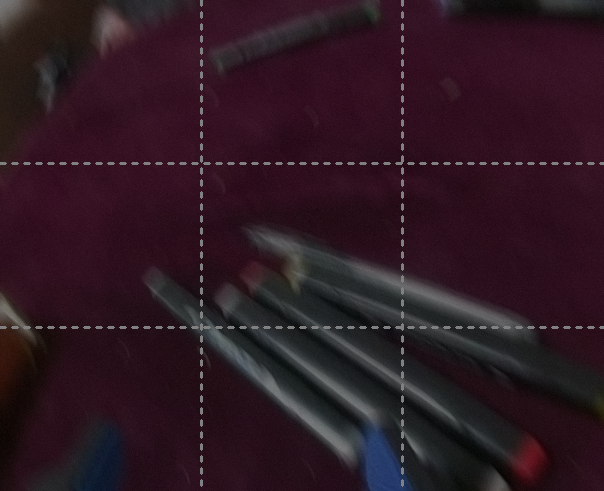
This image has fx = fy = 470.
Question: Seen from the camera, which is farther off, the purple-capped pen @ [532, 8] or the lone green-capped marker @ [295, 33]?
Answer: The lone green-capped marker.

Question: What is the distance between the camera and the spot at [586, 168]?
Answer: 18.2 cm.

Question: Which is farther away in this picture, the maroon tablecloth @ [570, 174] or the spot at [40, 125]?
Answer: The spot at [40, 125].

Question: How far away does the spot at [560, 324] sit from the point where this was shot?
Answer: 15.0 cm.

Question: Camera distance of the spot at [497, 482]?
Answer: 11.8 cm.

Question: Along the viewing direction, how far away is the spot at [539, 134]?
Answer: 20.3 cm.

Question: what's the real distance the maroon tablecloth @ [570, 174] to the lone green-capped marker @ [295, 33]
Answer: 24.0 cm.

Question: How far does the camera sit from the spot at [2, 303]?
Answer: 25.4 cm.

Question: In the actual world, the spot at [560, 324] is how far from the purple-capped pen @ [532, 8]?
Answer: 21.3 cm.

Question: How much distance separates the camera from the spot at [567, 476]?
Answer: 11.8 cm.

